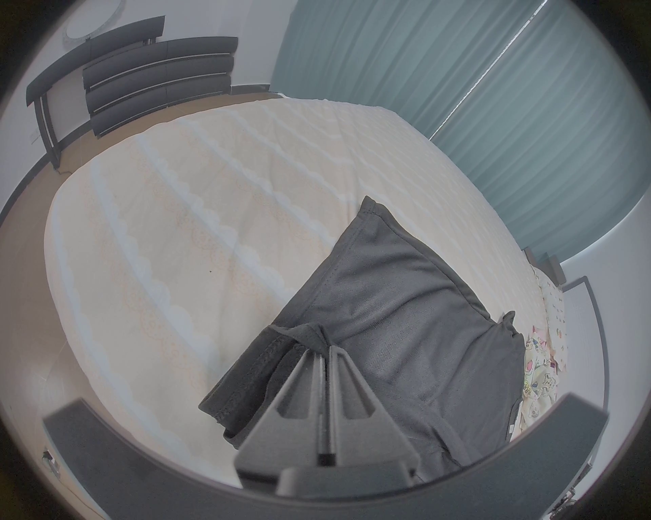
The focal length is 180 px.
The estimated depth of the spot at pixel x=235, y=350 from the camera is 4 inches.
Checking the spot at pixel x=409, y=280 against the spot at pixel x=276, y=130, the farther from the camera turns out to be the spot at pixel x=276, y=130.
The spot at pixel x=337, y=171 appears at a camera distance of 10 inches.
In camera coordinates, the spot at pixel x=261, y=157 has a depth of 9 inches.
